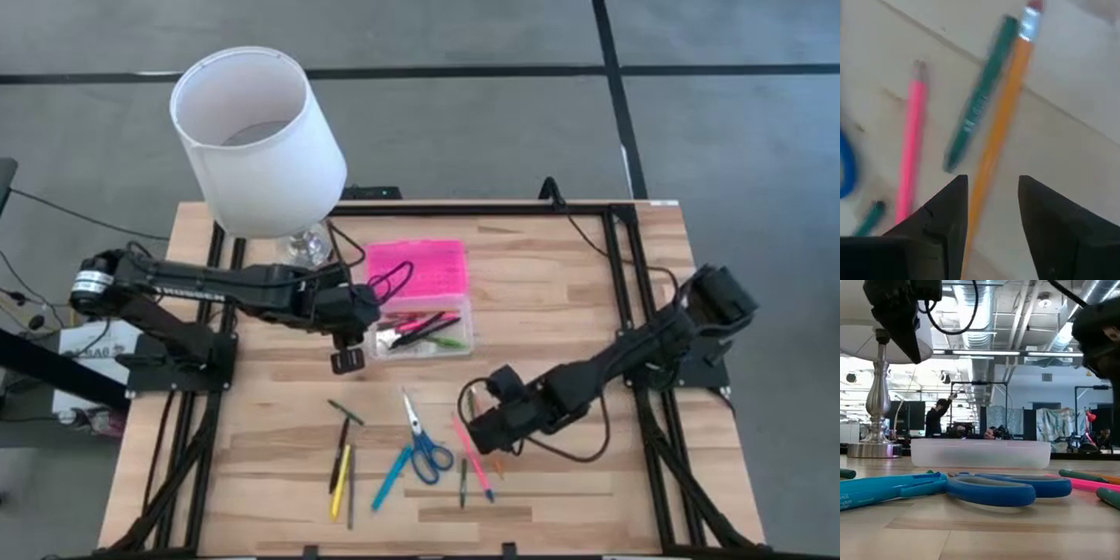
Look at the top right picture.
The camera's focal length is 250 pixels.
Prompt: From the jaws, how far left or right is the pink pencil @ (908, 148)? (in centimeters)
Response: To be in line with the pink pencil @ (908, 148), the fingertips should slide 4.8 cm to the left.

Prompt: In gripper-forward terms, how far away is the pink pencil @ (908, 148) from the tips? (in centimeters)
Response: Counting only the direction the gripper points, the pink pencil @ (908, 148) is ahead of the jaw tips by 4.6 cm.

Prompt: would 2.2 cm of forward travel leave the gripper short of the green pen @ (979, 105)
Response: yes

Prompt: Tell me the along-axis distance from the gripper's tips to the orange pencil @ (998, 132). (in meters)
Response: Looking down the gripper's axis, the fingertips are behind the orange pencil @ (998, 132) by 0.032 m.

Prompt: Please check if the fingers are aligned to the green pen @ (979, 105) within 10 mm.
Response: no

